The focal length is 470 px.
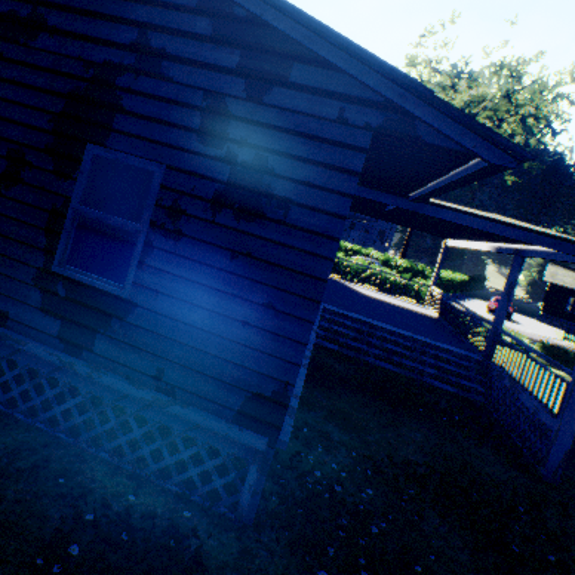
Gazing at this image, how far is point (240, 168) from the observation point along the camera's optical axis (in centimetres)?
504

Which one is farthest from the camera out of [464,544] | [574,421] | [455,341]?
[455,341]

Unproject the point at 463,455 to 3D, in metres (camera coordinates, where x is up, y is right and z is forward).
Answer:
(-3.03, 3.18, 9.85)

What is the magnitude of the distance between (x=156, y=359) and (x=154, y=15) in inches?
156

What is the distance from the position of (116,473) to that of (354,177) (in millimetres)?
4227

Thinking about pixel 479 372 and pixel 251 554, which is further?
pixel 479 372

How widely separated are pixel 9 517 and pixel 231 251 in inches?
128

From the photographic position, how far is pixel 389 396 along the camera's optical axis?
11848mm

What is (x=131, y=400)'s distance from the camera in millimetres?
5608

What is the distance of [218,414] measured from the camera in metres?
5.40

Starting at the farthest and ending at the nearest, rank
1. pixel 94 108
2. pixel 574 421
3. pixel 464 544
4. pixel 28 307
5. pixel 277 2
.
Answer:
pixel 574 421, pixel 464 544, pixel 28 307, pixel 94 108, pixel 277 2

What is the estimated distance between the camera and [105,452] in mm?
5815

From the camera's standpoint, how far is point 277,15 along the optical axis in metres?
4.31

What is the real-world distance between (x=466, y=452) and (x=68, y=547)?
307 inches

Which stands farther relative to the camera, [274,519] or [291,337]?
[274,519]

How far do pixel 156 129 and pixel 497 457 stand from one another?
29.9 ft

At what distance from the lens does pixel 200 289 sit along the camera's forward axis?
5.25m

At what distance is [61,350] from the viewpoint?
5.53m

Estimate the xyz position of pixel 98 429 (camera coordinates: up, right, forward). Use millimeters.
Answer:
(-1658, -2248, 5675)

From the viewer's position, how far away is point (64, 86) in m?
5.15

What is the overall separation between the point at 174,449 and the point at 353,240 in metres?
57.9

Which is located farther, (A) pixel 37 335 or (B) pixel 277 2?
(A) pixel 37 335

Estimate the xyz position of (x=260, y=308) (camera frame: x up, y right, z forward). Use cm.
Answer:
(-21, -31, 521)
